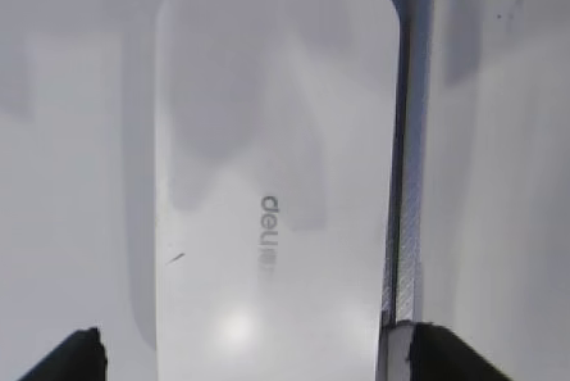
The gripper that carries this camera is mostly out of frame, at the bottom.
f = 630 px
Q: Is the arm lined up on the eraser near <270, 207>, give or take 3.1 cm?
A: yes
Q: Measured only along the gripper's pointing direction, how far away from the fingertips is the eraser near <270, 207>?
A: roughly 5.0 cm
